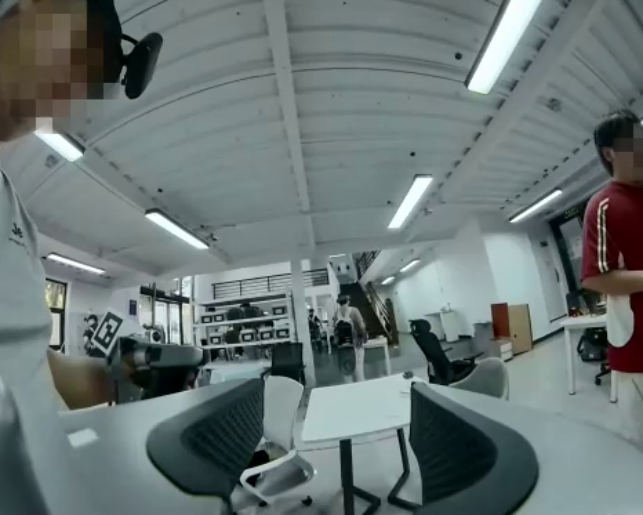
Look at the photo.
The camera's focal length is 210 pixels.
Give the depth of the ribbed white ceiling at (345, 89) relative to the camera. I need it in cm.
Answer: Approximately 146 cm.
